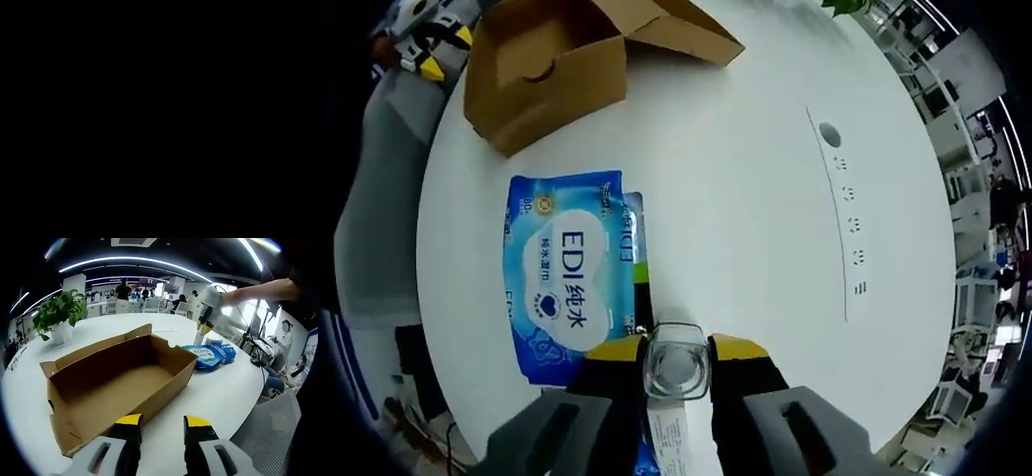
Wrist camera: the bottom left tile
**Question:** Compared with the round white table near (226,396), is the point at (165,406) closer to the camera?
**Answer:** Yes.

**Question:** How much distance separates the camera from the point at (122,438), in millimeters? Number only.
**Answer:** 62

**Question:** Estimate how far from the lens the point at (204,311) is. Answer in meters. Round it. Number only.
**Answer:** 0.36

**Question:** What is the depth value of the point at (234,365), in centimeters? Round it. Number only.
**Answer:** 41

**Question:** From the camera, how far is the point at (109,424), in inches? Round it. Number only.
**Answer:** 6

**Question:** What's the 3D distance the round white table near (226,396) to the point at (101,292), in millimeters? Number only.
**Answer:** 6078

